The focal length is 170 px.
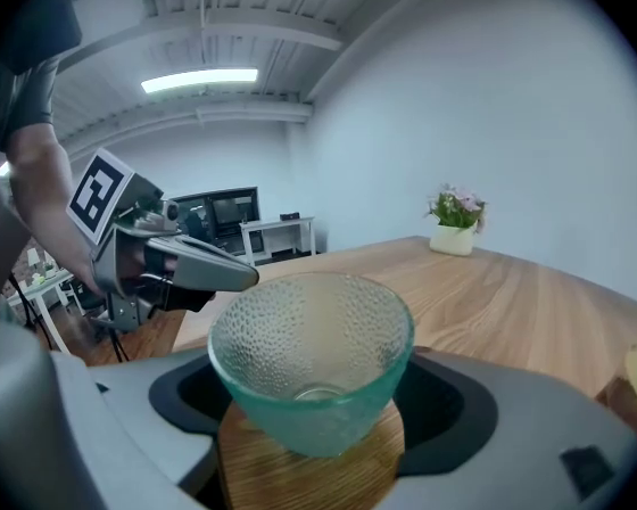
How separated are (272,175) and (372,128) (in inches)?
67.53

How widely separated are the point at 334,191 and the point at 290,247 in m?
1.319

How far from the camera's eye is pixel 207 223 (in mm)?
2390

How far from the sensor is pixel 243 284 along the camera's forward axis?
0.153m

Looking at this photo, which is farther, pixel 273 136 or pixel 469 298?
pixel 273 136

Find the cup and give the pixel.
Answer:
(311, 356)

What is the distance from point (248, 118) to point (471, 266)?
2.534 m

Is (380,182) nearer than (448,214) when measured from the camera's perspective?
No

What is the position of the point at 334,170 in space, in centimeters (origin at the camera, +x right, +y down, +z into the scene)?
(17.7, -89.5, 173.2)

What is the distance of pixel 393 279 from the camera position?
0.870 ft

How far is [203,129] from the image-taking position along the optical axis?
6.163 feet

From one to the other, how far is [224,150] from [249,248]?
5.209ft

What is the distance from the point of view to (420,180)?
954 mm

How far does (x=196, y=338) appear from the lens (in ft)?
0.532

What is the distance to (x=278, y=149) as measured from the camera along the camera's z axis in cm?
237.2

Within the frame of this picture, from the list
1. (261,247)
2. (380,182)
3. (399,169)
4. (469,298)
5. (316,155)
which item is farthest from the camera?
(261,247)

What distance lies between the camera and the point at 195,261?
125 mm

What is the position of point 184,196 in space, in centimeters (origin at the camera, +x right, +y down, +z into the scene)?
(-189.0, -85.2, 202.9)
